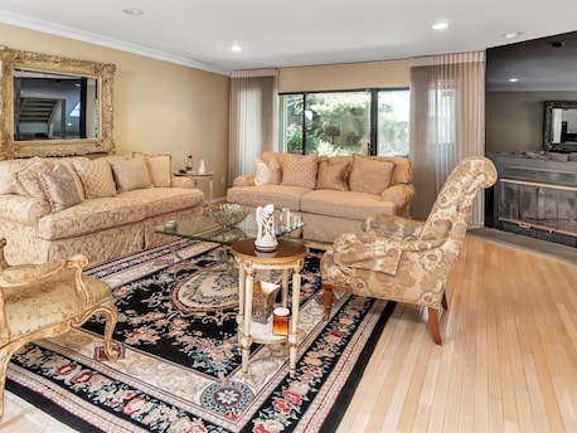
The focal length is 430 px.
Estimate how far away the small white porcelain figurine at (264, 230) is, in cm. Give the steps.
Opposite edges: (262, 206), (266, 251)
True span ≈ 24.9 cm
Apparent span = √((266 − 262)² + (251 − 206)²) = 45 px
Distance from the camera = focal length × true span ÷ apparent span = 430 × 24.9 ÷ 45 = 237.9 cm
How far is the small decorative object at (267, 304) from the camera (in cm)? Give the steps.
Opposite edges: (267, 281), (260, 322)
True span ≈ 23.1 cm
Apparent span = √((267 − 260)² + (322 − 281)²) = 42 px
Distance from the camera = focal length × true span ÷ apparent span = 430 × 23.1 ÷ 42 = 236.5 cm
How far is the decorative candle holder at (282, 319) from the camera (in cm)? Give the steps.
Opposite edges: (281, 306), (280, 336)
True span ≈ 15.4 cm
Apparent span = √((281 − 280)² + (336 − 306)²) = 30 px
Distance from the camera = focal length × true span ÷ apparent span = 430 × 15.4 ÷ 30 = 220.7 cm
